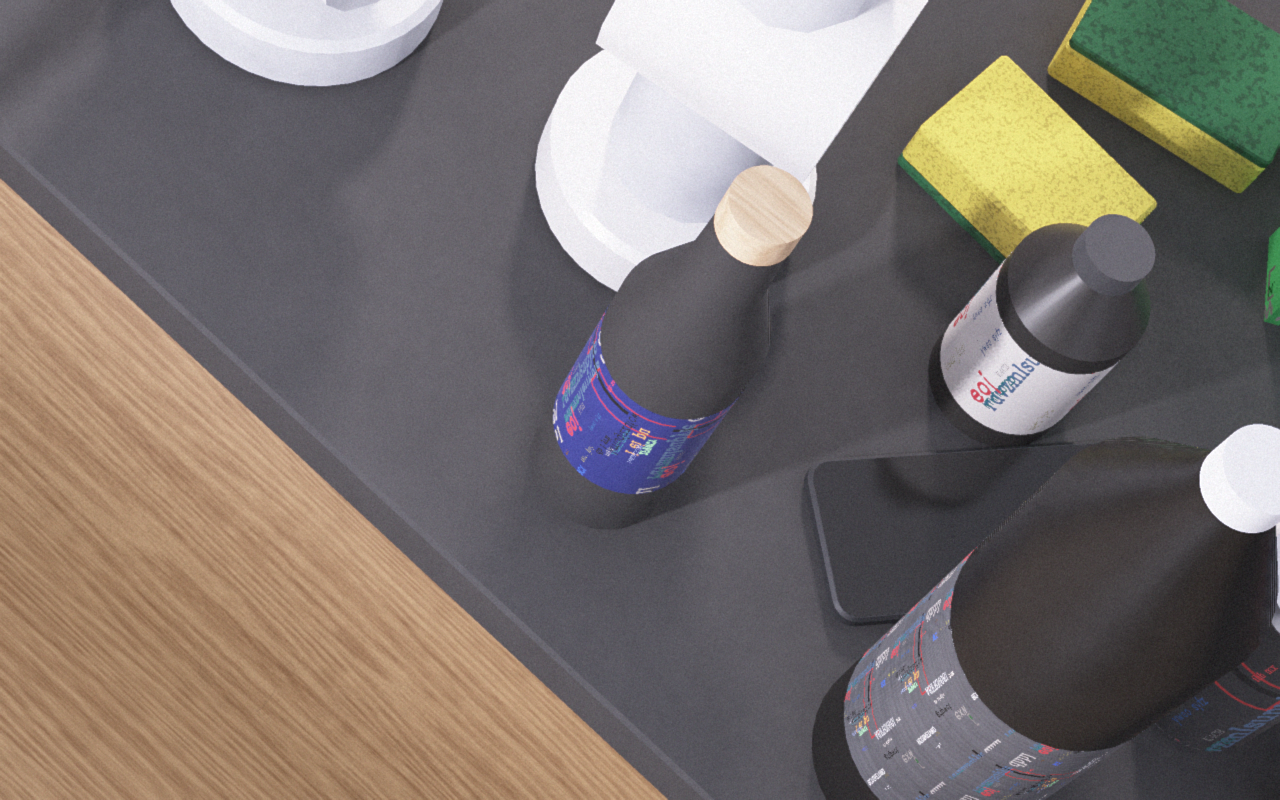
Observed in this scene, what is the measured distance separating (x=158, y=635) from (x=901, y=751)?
2.524 ft

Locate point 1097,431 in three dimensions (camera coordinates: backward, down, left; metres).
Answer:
(-1.203, 0.014, -0.201)

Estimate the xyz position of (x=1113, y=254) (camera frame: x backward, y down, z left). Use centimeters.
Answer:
(-108.2, -5.8, -18.7)

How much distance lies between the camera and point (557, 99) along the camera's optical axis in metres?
1.198

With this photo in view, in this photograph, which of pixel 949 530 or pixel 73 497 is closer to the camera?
pixel 949 530

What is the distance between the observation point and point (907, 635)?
1015 mm

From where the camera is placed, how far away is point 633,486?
1078mm

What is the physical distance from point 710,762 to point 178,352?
0.769m

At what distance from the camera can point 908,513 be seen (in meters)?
1.152

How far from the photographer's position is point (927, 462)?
116.4 cm

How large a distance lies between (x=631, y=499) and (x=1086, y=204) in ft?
0.869

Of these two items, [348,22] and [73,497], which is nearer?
[348,22]

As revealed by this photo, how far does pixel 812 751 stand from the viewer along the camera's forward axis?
43.50 inches

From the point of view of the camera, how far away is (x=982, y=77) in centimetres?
122.3

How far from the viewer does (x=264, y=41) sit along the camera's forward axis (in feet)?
3.725

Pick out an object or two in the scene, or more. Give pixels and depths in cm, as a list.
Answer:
- bottle (669,358): 98.9 cm

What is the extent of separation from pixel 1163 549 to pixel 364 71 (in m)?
0.452

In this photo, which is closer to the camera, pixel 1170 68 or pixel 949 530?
pixel 949 530
